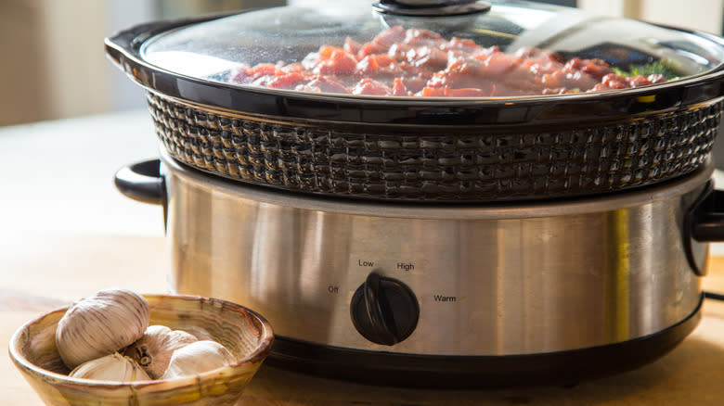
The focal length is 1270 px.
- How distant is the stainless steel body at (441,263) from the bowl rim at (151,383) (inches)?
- 6.4in
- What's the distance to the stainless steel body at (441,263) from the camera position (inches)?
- 26.6in
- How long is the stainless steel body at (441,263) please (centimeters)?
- 28.5cm
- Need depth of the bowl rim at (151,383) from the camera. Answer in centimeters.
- 62.1cm
